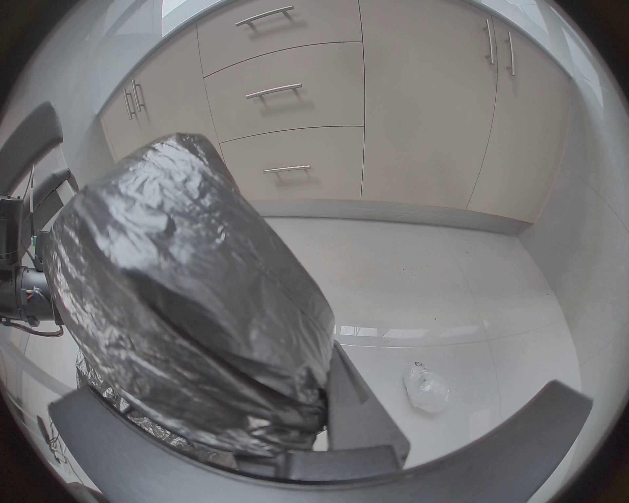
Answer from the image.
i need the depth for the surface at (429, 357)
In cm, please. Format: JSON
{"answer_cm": 27}
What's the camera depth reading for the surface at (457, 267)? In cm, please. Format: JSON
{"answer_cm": 43}
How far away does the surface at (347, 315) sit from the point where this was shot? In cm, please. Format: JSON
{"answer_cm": 37}
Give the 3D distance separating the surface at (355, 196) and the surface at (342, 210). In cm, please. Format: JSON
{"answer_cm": 10}
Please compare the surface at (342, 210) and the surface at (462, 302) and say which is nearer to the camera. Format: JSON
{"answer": "surface at (462, 302)"}
